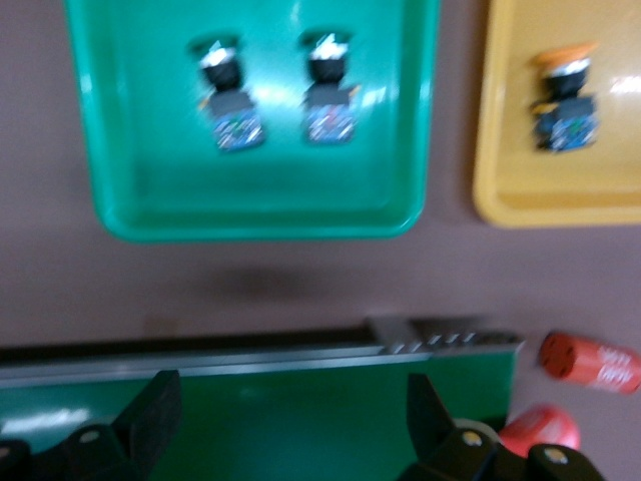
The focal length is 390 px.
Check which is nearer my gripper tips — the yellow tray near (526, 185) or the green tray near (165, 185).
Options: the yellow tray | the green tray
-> the green tray
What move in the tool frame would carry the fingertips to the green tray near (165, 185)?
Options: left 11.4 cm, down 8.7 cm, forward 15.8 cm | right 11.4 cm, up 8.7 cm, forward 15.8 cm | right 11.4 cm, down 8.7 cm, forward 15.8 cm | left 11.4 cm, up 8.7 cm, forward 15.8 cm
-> left 11.4 cm, up 8.7 cm, forward 15.8 cm
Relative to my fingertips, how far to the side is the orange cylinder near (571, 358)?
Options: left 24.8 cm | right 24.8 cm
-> right 24.8 cm
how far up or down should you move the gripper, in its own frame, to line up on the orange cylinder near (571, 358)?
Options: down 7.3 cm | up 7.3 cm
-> down 7.3 cm
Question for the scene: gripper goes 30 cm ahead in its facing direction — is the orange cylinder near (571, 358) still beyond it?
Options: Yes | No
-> No
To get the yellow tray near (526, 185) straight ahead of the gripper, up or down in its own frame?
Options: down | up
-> up
